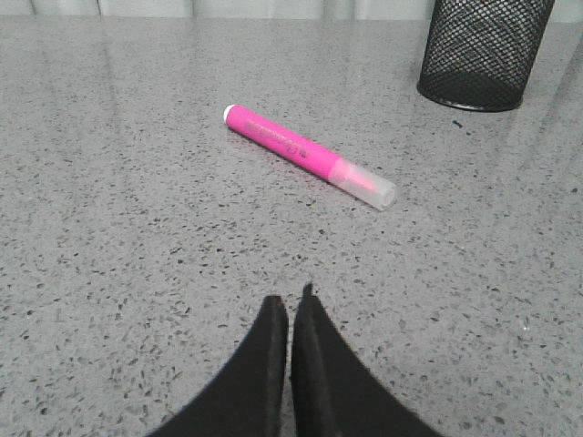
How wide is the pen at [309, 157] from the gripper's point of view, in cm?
1.6 centimeters, roughly.
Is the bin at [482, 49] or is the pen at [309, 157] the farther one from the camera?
The bin, I'd say.
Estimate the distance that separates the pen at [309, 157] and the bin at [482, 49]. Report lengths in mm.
Roughly 172 millimeters in a straight line.
